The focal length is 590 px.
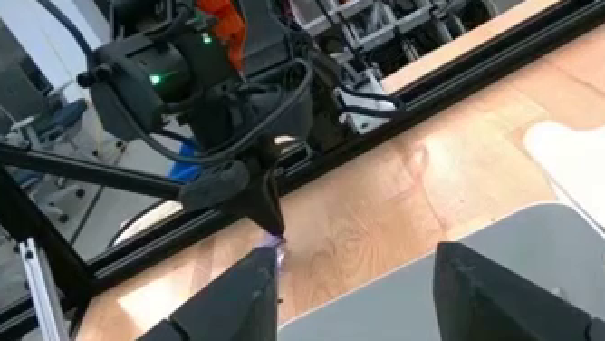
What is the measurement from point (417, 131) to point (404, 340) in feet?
1.119

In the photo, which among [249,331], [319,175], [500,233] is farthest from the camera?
[319,175]

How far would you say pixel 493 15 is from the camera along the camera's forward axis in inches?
91.03

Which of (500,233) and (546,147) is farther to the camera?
(546,147)

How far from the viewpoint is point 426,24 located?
2279 millimetres

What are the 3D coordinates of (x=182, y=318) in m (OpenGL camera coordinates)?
(-0.015, -0.019, -0.074)

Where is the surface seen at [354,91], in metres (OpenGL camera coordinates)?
(0.062, 0.095, -0.706)

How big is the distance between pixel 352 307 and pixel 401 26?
2028 mm

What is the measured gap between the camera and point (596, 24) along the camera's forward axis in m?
0.636

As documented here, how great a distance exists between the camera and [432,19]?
225.3 centimetres

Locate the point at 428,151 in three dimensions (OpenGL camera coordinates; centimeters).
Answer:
(13.0, 2.0, -60.6)

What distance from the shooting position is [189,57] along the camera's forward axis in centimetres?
47.7

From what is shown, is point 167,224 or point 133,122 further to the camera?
point 167,224

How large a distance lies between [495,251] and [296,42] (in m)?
0.357

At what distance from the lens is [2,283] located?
3.291 metres

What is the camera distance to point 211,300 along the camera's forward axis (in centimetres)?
7.9

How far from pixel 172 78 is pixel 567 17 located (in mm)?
454

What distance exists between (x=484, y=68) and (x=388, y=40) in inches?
66.48

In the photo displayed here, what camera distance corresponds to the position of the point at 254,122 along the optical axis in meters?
0.514

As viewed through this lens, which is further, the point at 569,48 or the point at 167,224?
the point at 167,224

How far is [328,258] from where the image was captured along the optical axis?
1.772 feet

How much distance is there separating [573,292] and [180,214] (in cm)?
51.8

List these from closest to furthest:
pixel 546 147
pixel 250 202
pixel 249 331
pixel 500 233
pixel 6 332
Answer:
pixel 249 331, pixel 500 233, pixel 546 147, pixel 250 202, pixel 6 332
